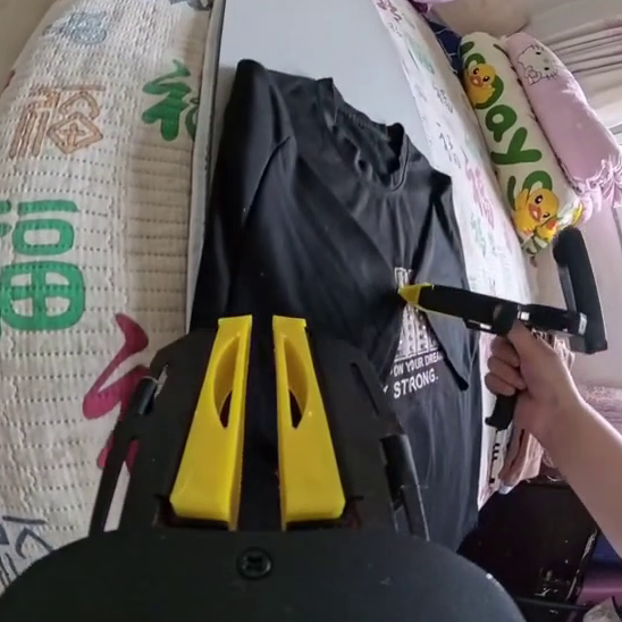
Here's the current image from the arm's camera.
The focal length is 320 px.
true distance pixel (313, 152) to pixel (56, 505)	37.5 centimetres
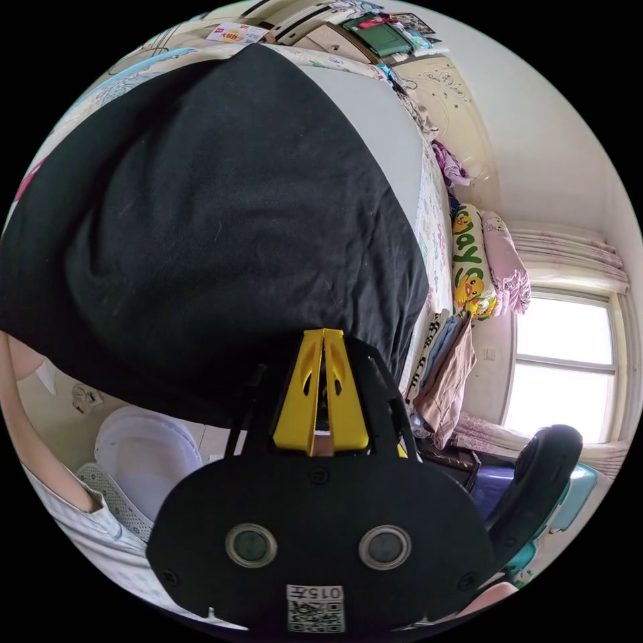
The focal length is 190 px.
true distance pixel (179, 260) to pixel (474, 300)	150.1 centimetres
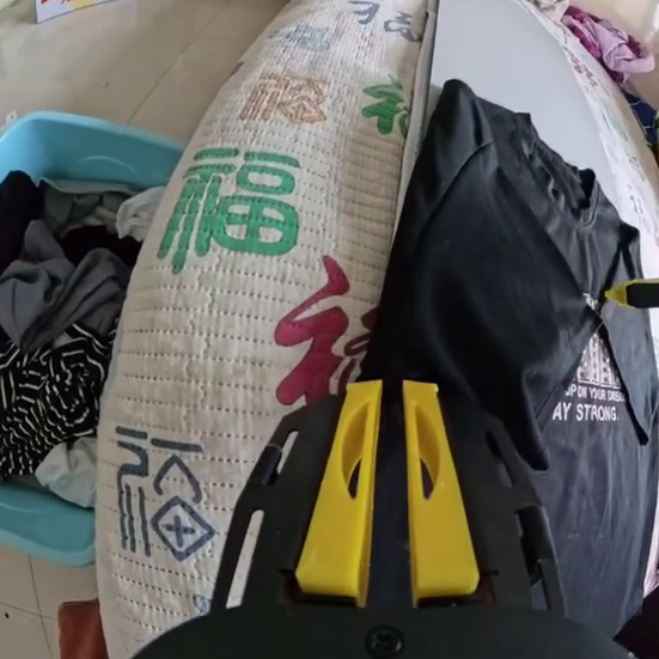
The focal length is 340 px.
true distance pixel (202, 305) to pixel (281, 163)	12.6 centimetres
